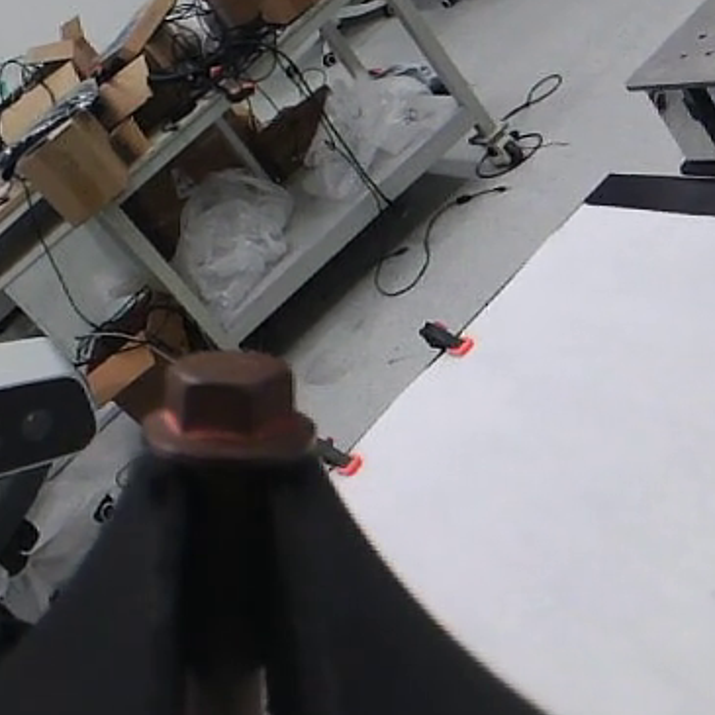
<question>Judging by the image, how wide do you think the cardboard box located at 75,169 is? Tell me briefly.</question>
<answer>About 0.21 metres.</answer>
<question>Depth to the cardboard box located at 75,169, please. Tell me briefly.</question>
<answer>2.42 metres from the camera.</answer>
